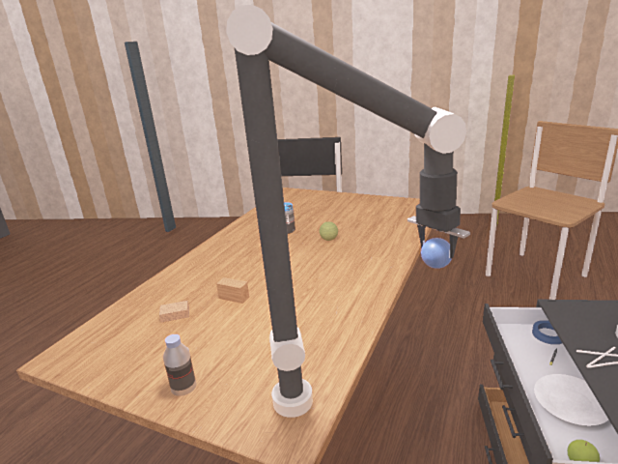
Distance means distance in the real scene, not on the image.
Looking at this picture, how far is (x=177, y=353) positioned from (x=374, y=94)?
647 millimetres

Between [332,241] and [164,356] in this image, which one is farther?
[332,241]

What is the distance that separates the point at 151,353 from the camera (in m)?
1.098

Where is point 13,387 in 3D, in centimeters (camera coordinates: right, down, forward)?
(-136.7, 71.6, 204.0)

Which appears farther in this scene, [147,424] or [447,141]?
[147,424]

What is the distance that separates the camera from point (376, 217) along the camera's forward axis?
1.796m

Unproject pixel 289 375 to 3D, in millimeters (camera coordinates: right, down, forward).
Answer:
(-38, 279, 858)

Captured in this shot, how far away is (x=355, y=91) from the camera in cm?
66.5

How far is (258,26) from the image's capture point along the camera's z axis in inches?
23.57

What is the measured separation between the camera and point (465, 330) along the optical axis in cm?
219.6

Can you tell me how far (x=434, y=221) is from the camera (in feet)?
2.555

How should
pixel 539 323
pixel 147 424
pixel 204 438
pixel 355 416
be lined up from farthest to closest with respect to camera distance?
pixel 355 416 → pixel 539 323 → pixel 147 424 → pixel 204 438

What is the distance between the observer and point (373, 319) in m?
1.164

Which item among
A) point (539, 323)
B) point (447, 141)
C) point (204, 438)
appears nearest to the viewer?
point (447, 141)

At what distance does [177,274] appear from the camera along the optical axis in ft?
4.811

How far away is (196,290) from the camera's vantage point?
1.361 metres

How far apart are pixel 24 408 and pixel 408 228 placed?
1803mm

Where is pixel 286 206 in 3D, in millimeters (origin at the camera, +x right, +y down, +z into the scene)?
(-86, -97, 1667)

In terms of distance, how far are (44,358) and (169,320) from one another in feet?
1.009

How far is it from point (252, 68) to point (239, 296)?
0.773 metres

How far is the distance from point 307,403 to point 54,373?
0.627 meters

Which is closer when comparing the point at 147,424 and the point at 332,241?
the point at 147,424

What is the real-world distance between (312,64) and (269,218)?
246 mm
